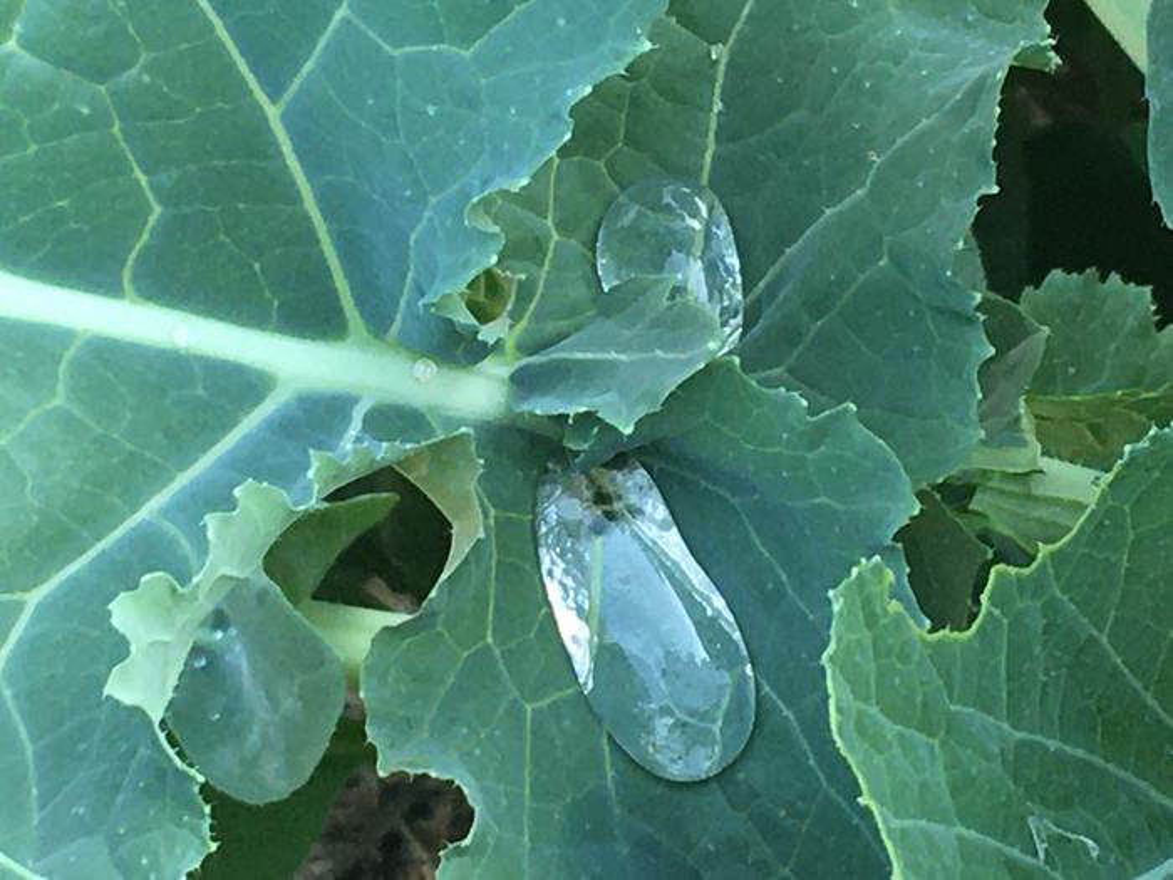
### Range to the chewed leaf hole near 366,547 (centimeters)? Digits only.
22.3

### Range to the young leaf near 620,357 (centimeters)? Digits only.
17.5

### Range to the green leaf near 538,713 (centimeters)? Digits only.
17.7

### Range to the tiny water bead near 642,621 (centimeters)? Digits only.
18.0

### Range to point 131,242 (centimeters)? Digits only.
17.2

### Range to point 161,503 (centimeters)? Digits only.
17.1

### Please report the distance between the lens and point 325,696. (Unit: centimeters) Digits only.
17.8

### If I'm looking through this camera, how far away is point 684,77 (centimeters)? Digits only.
18.3

